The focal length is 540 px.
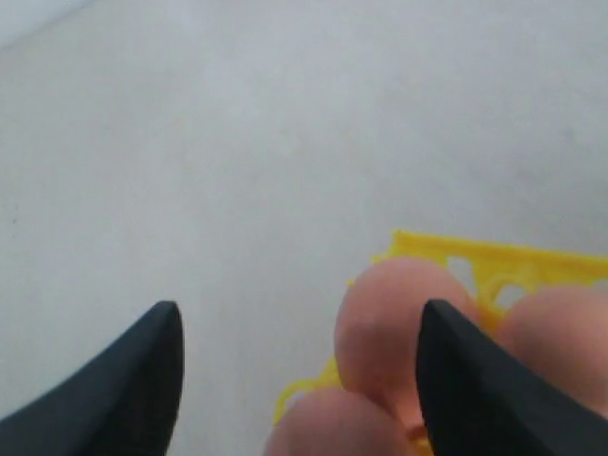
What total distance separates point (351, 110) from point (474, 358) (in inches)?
9.76

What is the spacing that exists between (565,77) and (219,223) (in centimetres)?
19.8

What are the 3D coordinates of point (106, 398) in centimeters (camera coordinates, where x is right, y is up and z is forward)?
(-2.9, -2.5, 8.1)

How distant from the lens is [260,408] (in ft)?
0.721

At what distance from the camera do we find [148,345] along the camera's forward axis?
0.323 feet

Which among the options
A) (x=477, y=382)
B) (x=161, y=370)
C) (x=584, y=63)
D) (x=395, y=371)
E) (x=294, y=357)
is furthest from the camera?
(x=584, y=63)

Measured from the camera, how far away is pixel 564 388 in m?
0.119

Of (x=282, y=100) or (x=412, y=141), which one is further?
(x=282, y=100)

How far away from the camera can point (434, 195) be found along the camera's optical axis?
257 millimetres

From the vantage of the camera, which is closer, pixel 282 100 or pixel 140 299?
pixel 140 299

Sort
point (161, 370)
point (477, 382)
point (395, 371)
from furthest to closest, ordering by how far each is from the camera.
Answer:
point (395, 371) > point (161, 370) > point (477, 382)

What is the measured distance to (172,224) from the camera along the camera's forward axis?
12.34 inches

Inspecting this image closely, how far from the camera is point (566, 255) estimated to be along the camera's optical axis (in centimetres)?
21.1

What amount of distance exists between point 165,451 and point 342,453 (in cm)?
4.2

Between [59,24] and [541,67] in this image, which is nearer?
[541,67]

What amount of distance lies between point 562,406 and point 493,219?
0.548ft

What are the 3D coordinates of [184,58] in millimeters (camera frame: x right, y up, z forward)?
(-101, 143, 449)

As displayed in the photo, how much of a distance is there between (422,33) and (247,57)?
0.137 metres

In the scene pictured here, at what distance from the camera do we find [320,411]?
0.139 meters

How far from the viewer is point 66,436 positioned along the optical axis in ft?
0.233

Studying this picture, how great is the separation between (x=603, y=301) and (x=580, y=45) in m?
0.212

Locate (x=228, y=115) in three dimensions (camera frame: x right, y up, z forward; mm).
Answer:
(-52, 78, 367)

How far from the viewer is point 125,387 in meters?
0.088
